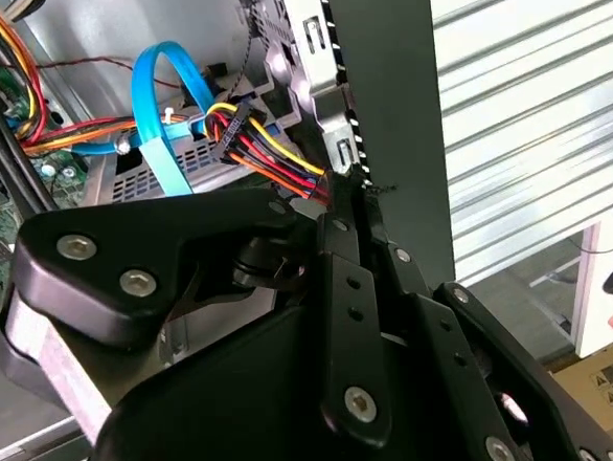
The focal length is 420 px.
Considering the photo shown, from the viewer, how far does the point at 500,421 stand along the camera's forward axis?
72mm

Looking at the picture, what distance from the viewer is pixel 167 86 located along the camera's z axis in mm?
287

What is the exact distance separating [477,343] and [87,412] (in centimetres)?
8.9

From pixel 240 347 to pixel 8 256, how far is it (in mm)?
314

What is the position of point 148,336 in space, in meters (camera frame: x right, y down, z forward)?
(-0.027, 0.018, 0.071)

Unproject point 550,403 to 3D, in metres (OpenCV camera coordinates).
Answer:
(0.052, 0.037, 0.086)

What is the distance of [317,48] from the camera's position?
14.2 cm

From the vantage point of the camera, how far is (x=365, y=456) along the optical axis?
0.200ft

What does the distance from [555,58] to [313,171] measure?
0.35 m

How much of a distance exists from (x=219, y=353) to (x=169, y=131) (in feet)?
0.61

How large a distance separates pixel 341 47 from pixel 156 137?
0.07 m

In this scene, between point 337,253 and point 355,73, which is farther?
point 355,73

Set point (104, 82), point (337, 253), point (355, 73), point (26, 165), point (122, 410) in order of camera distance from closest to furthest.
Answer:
1. point (122, 410)
2. point (337, 253)
3. point (355, 73)
4. point (26, 165)
5. point (104, 82)

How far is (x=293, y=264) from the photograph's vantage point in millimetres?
112

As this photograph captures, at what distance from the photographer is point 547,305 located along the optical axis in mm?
1810

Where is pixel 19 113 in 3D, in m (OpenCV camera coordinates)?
(-0.178, -0.073, 0.258)

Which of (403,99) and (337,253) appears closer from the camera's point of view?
(337,253)

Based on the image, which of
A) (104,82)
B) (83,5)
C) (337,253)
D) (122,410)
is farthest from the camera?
(104,82)

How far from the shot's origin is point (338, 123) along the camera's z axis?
0.526ft

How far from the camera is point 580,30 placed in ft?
1.21

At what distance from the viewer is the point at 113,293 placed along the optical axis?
67 mm

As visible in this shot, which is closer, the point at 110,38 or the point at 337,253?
the point at 337,253
